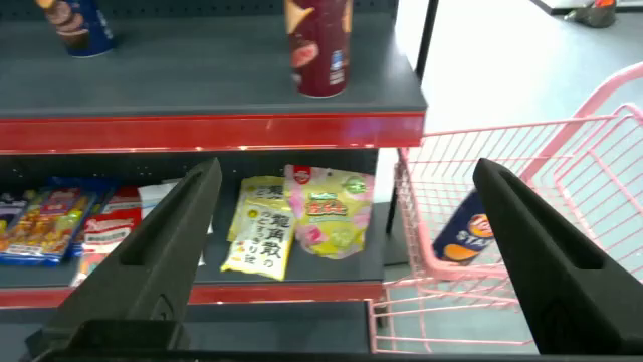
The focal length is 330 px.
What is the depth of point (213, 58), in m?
0.456
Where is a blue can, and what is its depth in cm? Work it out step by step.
Position in the image: (465, 236)
Endpoints: (451, 218), (482, 249)
Size in pixels = sqrt((482 - 451)**2 + (249 - 218)**2) = 44 px
Physical size ~ 6.2 cm
Distance from the camera = focal length * physical size / size in pixels = 330 * 6.2 / 44 = 46.5 cm
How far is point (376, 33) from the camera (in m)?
0.496
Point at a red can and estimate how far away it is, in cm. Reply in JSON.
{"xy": [317, 18], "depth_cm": 31.3}
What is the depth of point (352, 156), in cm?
81.0
